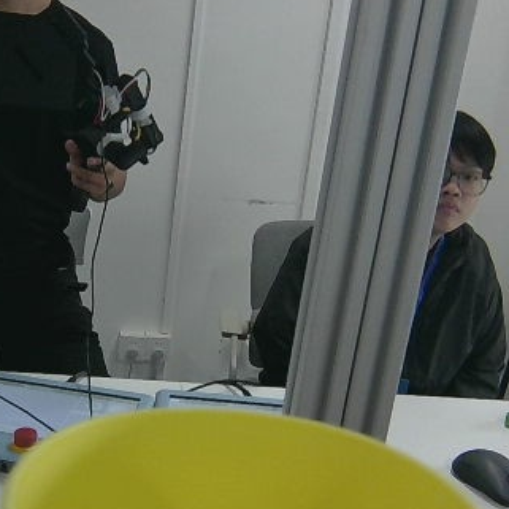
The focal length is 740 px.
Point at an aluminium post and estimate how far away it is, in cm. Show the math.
Position in the image: (409, 154)
Edge pixels: (328, 139), (444, 163)
Size in pixels = √((444 - 328)² + (163 - 139)²) = 118 px
True size ≈ 6.6 cm
Depth = focal length · true size / size in pixels = 740 · 6.6 / 118 = 41.4 cm
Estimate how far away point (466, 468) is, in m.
0.983
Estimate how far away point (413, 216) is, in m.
0.427
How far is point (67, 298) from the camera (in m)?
1.410
